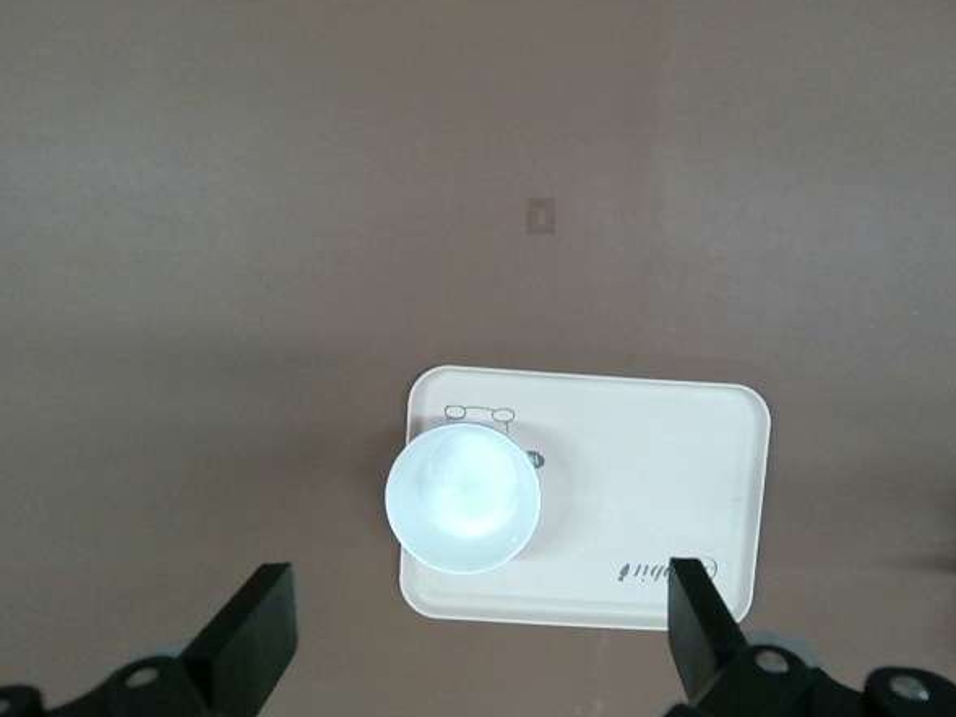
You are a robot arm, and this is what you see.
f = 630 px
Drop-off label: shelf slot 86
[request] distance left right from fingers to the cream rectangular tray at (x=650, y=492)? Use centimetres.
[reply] right: 11.8
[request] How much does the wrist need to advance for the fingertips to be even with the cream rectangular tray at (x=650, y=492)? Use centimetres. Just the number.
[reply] 37.0
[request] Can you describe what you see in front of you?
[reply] A white rectangular tray with rounded corners and some dark printed markings lies on a plain brownish surface. A round, pale bluish-white bowl or cup sits over the tray's left side. My two dark gripper fingers reach in from the bottom corners.
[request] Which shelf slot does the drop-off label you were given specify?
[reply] Shelf slot 86
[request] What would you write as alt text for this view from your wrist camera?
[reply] A pale round vessel rests on a white rectangular tray between two dark gripper fingers on a brown surface.
